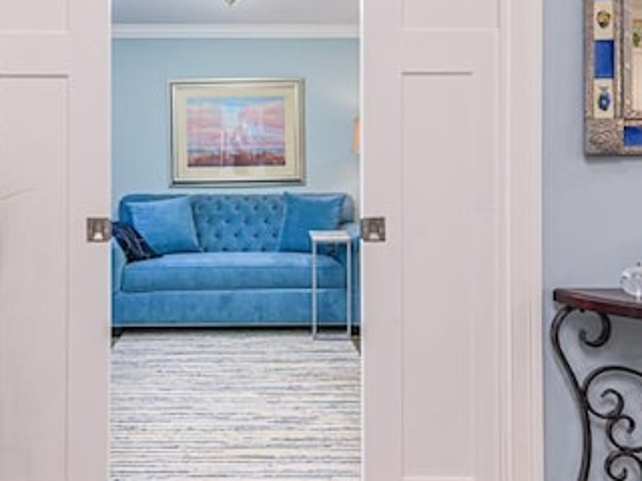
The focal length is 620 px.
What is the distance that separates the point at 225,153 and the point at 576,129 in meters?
3.94

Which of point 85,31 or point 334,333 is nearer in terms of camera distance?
point 85,31

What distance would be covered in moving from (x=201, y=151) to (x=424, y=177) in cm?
385

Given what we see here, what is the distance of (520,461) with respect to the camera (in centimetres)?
192

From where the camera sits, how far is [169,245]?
4.91 metres

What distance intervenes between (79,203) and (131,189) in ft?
12.5

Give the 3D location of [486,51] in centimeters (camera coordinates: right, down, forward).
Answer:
(48, -56, 183)

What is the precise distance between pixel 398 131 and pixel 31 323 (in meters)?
1.21

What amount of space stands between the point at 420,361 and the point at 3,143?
1372mm

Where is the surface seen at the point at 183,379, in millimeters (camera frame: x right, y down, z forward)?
(-774, 762, 3504)

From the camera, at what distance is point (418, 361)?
1.92 m

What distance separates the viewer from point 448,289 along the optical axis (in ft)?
6.26

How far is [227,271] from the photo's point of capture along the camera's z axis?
450 cm

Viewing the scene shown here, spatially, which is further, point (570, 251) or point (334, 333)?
point (334, 333)

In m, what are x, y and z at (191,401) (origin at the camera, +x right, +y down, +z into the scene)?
(-0.66, 0.80, 3.19)

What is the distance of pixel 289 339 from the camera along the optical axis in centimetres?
433

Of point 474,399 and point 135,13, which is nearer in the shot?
point 474,399

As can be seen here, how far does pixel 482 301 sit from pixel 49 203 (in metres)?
1.30

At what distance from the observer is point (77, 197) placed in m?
1.74

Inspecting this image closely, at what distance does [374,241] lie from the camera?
187 centimetres

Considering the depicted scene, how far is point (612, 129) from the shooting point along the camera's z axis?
5.99 ft
